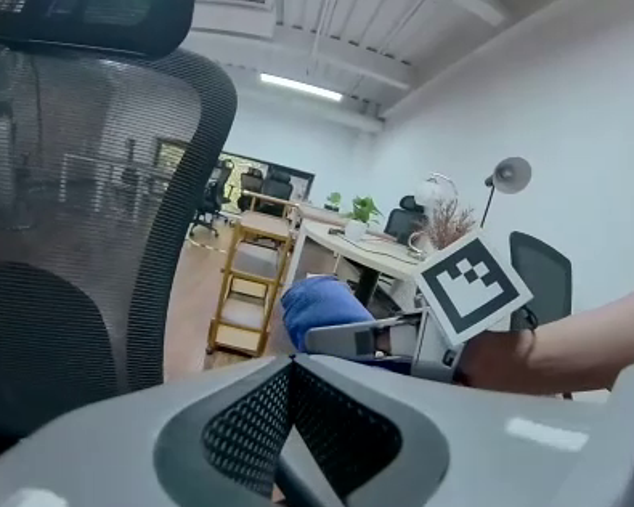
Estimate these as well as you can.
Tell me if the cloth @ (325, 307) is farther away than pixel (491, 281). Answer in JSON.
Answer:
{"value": true}
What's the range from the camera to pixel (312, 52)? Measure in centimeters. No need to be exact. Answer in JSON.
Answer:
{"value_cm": 253}
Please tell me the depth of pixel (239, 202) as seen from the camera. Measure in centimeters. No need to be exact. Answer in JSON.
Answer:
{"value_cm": 424}
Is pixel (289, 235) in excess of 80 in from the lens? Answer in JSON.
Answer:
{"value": false}
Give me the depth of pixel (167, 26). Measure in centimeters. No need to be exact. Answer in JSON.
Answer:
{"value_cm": 14}
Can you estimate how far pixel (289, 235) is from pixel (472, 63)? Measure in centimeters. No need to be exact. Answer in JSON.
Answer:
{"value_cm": 248}
